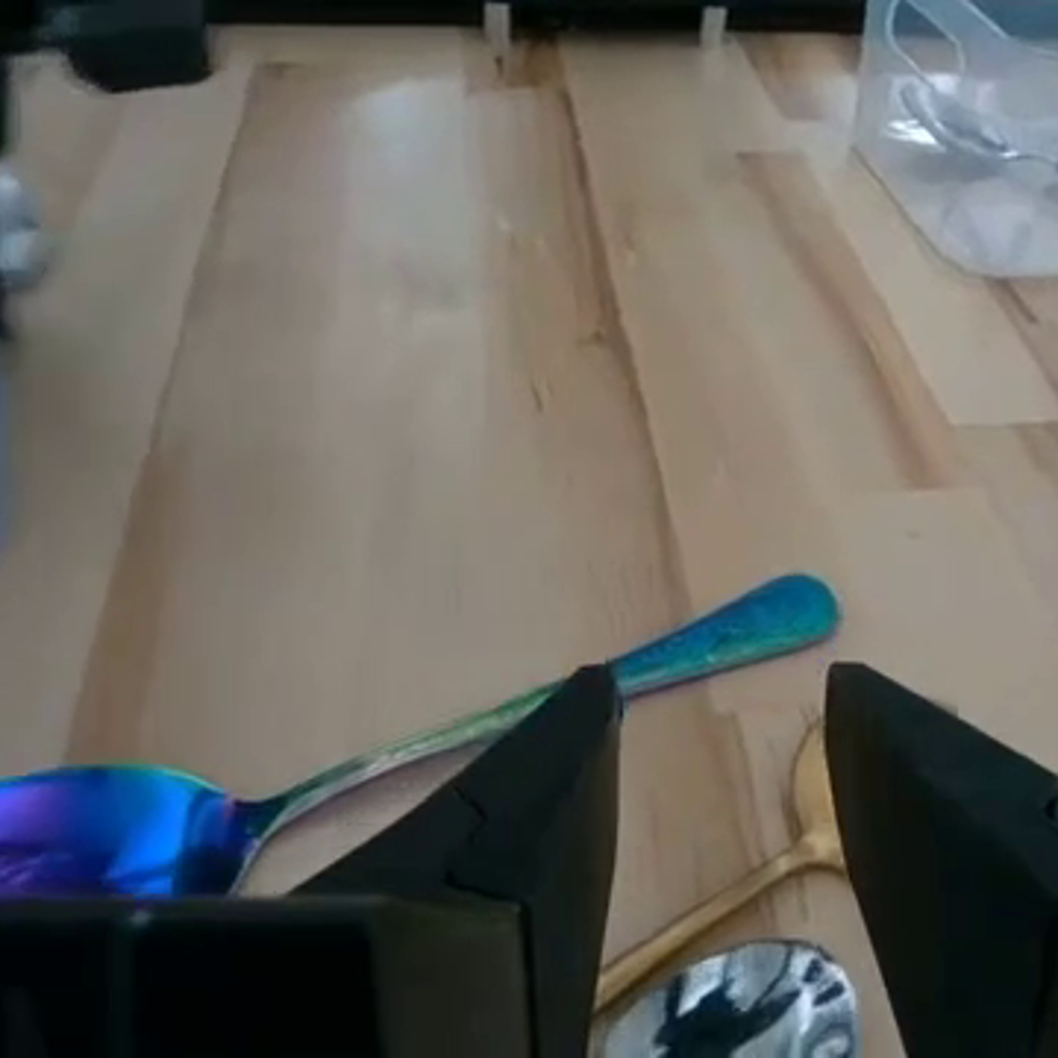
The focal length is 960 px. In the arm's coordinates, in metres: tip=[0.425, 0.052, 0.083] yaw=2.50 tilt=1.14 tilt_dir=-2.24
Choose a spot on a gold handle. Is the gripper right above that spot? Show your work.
Gold handle: at (727, 894)
Spot straight below the gripper: (674, 973)
Offset right in the picture ≈ 0.011 m
Offset up in the picture ≈ 0.019 m
Picture right, in the arm's axes = (cos(yaw), sin(yaw)) = (cos(2.50), sin(2.50)) = (-0.801, 0.598)
Picture up, in the arm's axes = (-sin(yaw), cos(yaw)) = (-0.598, -0.801)
Move = offset right × picture right + offset up × picture up = 0.011 × (-0.801, 0.598) + 0.019 × (-0.598, -0.801) = (-0.020, -0.009) m
Target = tip + move = (0.425, 0.052) + (-0.020, -0.009) = (0.405, 0.043) m
Distance to move = √((-0.020)² + (-0.009)²) = 0.022 m
Lined up (within 0.02 m)? 0.022 ≥ 0.02, so no
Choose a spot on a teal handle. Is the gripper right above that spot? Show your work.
Teal handle: at (683, 648)
Spot straight below the gripper: (674, 973)
Offset right in the picture ≈ 0.003 m
Offset up in the picture ≈ 0.076 m
Picture right, in the arm's axes = (cos(yaw), sin(yaw)) = (cos(2.50), sin(2.50)) = (-0.801, 0.598)
Picture up, in the arm's axes = (-sin(yaw), cos(yaw)) = (-0.598, -0.801)
Move = offset right × picture right + offset up × picture up = 0.003 × (-0.801, 0.598) + 0.076 × (-0.598, -0.801) = (-0.048, -0.059) m
Target = tip + move = (0.425, 0.052) + (-0.048, -0.059) = (0.377, -0.007) m
Distance to move = √((-0.048)² + (-0.059)²) = 0.076 m
Lined up (within 0.02 m)? 0.076 ≥ 0.02, so no
